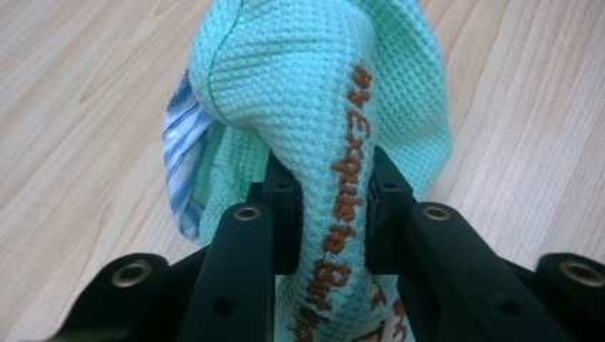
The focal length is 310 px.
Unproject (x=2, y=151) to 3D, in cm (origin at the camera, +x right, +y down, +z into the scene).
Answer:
(-18.8, -1.2, 19.3)

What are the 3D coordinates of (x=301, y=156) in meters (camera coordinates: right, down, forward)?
(0.000, -0.004, 0.083)

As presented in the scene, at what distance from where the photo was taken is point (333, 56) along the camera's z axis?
0.268 feet

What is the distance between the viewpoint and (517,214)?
144 millimetres

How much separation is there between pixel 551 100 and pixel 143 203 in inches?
8.79

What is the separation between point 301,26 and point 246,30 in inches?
0.66

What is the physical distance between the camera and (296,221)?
0.08 m

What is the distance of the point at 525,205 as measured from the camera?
0.475 ft

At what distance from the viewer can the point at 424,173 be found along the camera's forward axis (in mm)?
127

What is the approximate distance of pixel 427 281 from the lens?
0.06 meters

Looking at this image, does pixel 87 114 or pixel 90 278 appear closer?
pixel 90 278

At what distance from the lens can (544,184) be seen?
0.15 meters

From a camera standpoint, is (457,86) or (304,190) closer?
(304,190)

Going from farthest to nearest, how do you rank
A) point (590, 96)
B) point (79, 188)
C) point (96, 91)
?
point (96, 91) > point (79, 188) > point (590, 96)

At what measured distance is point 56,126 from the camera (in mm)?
195

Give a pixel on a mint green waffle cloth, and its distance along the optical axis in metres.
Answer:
(300, 86), 0.081 metres

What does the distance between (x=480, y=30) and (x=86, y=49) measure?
0.25 m

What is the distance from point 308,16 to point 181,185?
0.09 meters
